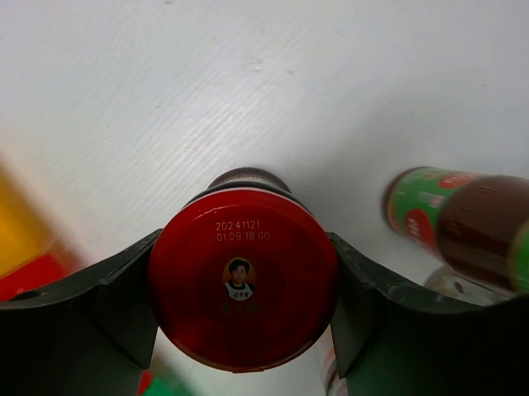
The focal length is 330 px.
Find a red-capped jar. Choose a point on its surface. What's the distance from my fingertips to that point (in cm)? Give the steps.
Where the fingertips would meet: pixel (246, 237), depth ≈ 14.9 cm
Red-capped jar: pixel (243, 266), depth ≈ 10.4 cm
Ahead = object depth − fingertip depth = 10.4 − 14.9 = -4.5 cm
Right of the fingertips ≈ 0.1 cm
Down from the fingertips ≈ 0.4 cm
Straight-line distance = √(ahead² + right² + down²) = √((-4.5)² + 0.1² + 0.4²) = 4.5 cm
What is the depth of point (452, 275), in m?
0.235
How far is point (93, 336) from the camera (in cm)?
7.9
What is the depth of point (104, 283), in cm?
8.6
